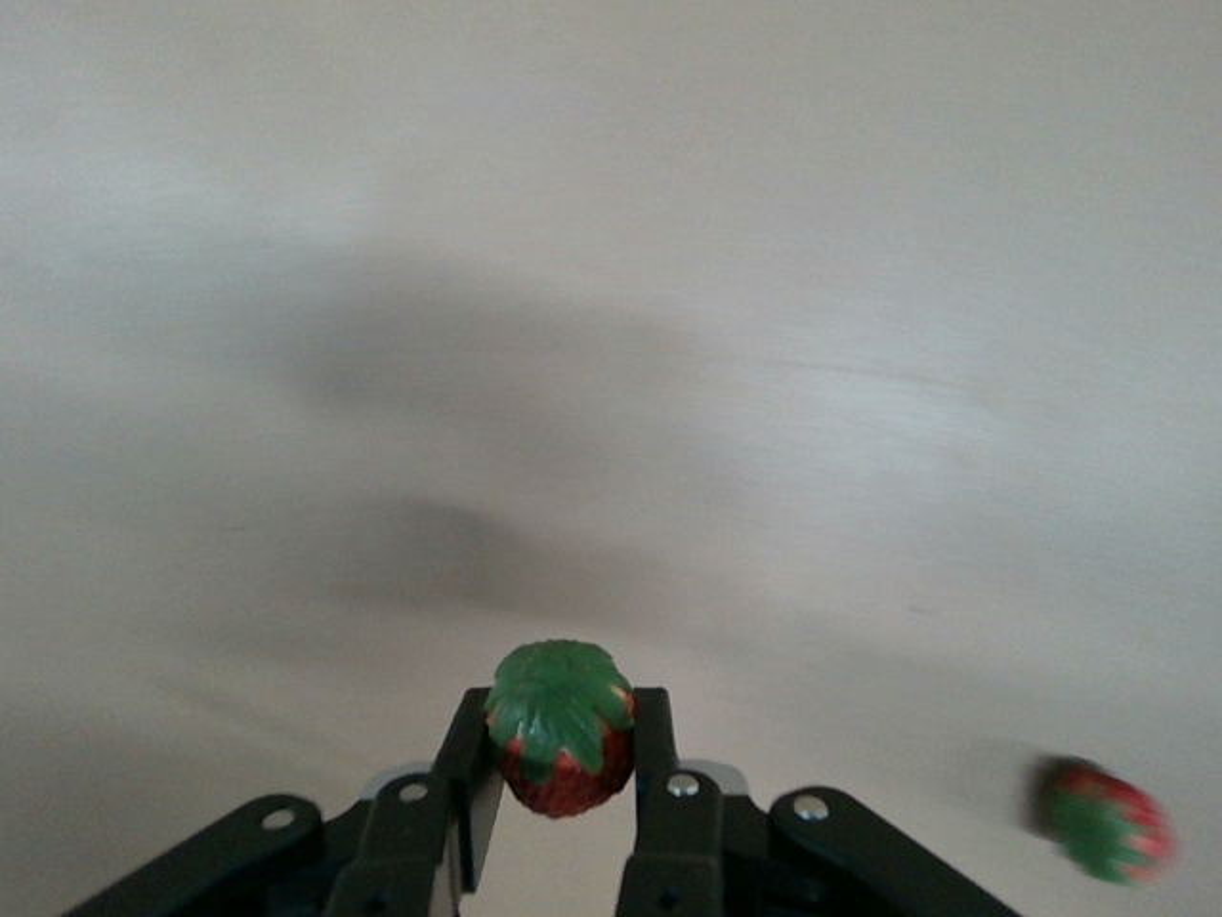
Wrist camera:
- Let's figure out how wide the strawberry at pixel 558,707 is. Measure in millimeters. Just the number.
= 26
